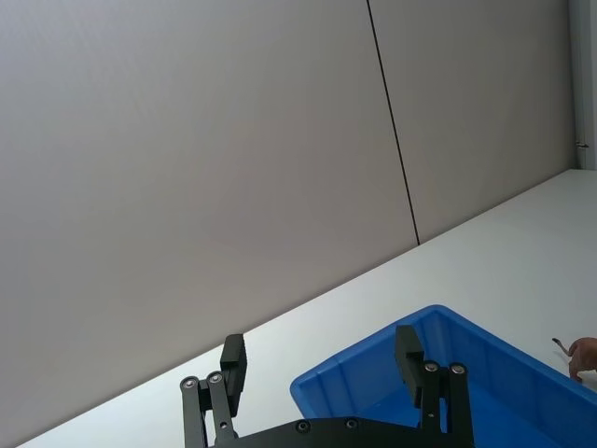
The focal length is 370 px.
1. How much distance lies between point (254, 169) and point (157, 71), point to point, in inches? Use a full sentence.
Measured point to point, point (254, 169) and point (157, 71) are 7.1 inches apart.
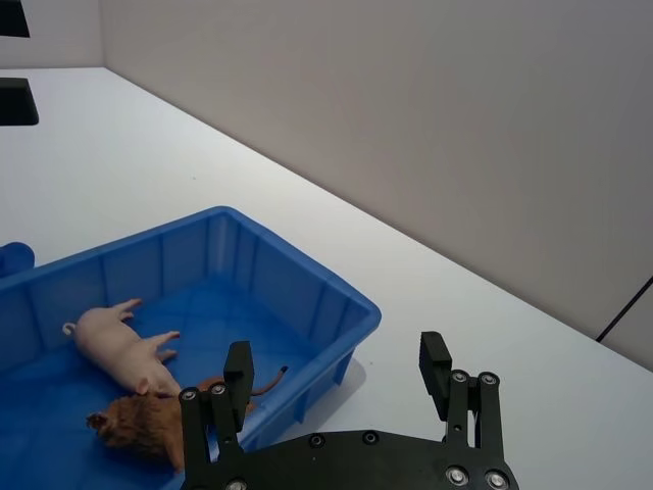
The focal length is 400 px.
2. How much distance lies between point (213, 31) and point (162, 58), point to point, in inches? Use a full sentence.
Measured point to point, point (213, 31) and point (162, 58) are 5.9 inches apart.
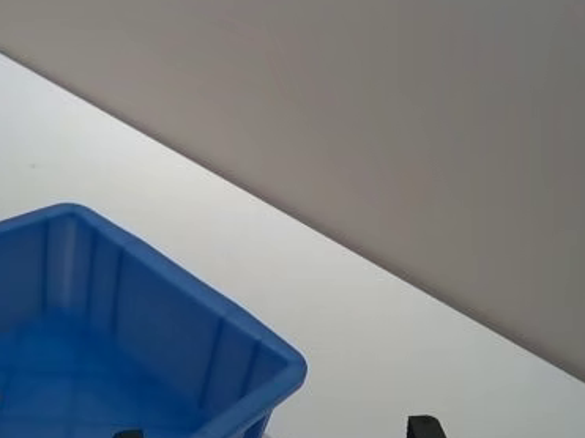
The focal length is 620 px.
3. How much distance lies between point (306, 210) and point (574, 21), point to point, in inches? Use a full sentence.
Measured point to point, point (306, 210) and point (574, 21) are 10.0 inches apart.
